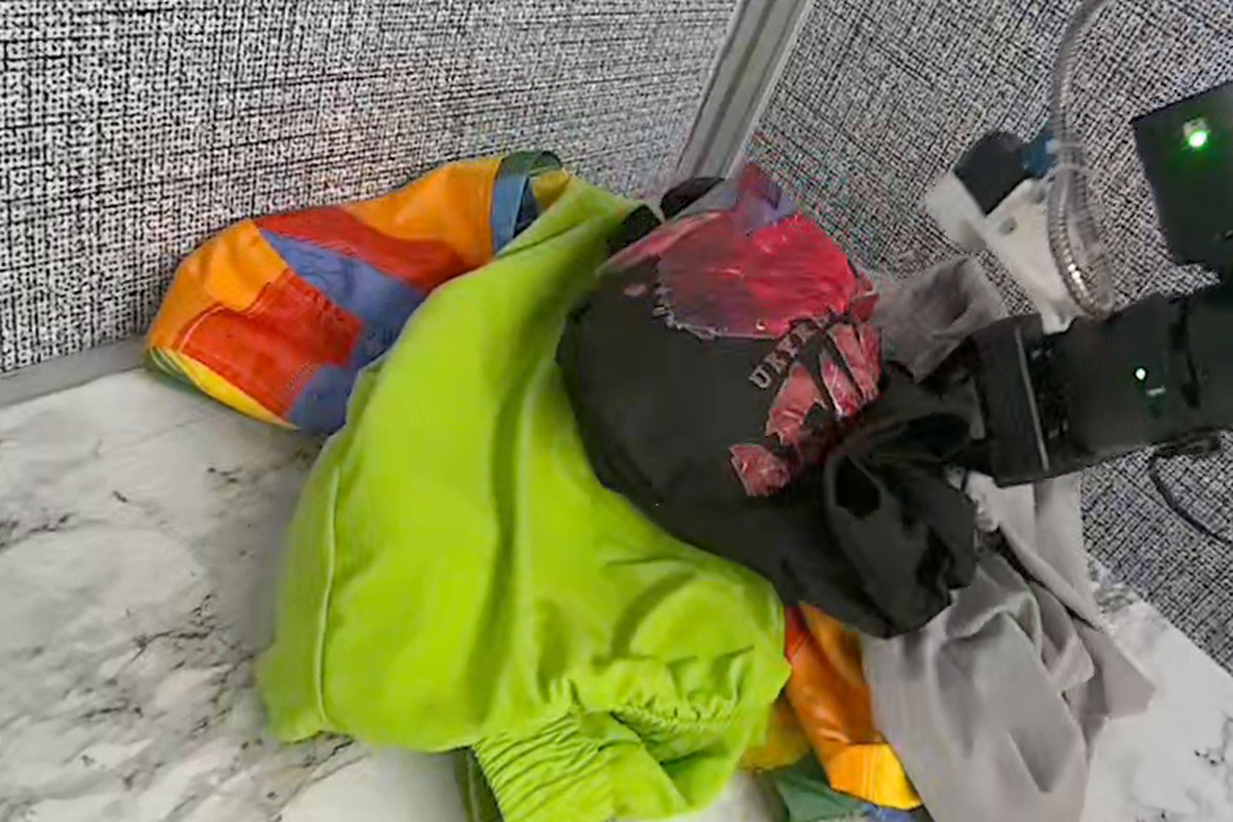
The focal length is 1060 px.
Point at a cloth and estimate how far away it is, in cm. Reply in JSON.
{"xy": [758, 430], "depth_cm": 40.2}
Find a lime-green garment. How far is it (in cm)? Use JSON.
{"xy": [506, 621], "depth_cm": 40.0}
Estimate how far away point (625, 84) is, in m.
0.757
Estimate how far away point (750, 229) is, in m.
0.453
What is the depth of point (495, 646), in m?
0.394
